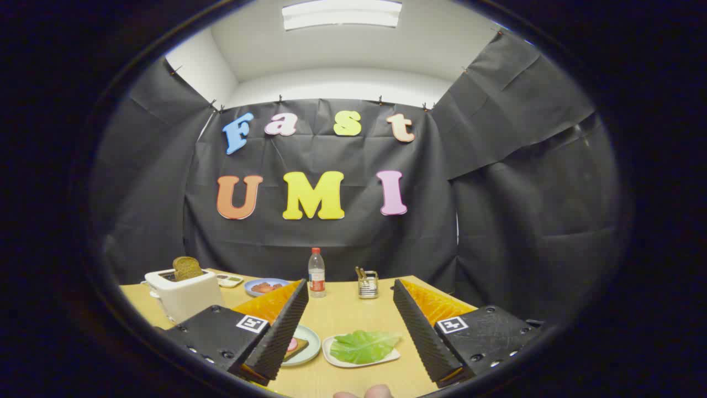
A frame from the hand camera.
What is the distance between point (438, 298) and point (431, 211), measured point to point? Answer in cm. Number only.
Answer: 104
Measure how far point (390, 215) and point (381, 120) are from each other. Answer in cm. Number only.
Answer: 80
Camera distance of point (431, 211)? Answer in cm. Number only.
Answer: 106
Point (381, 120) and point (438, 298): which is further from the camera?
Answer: point (381, 120)
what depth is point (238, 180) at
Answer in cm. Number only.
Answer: 94
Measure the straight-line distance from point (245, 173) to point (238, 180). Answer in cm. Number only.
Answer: 7
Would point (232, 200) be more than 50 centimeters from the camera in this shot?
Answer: Yes
